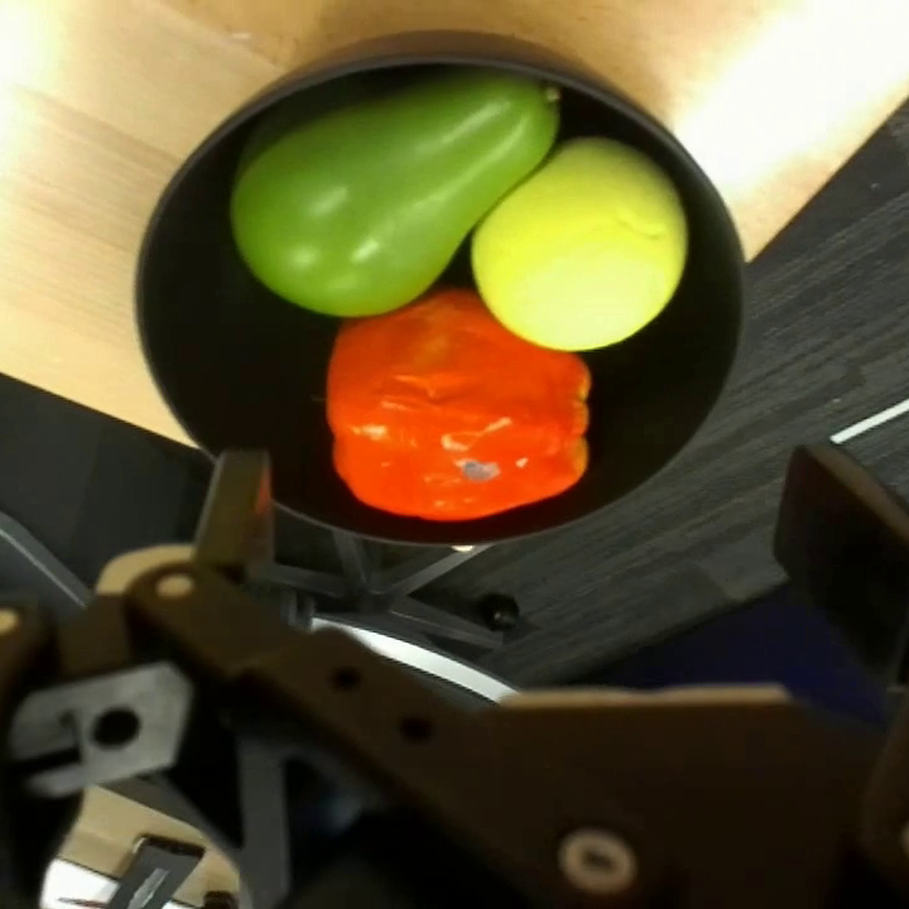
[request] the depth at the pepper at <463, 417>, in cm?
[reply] 26.8 centimetres
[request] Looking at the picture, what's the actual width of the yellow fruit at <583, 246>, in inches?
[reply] 2.3 inches
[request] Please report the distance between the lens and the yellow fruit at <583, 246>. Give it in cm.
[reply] 24.5 centimetres
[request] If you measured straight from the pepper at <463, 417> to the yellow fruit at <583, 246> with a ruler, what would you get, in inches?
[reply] 2.3 inches
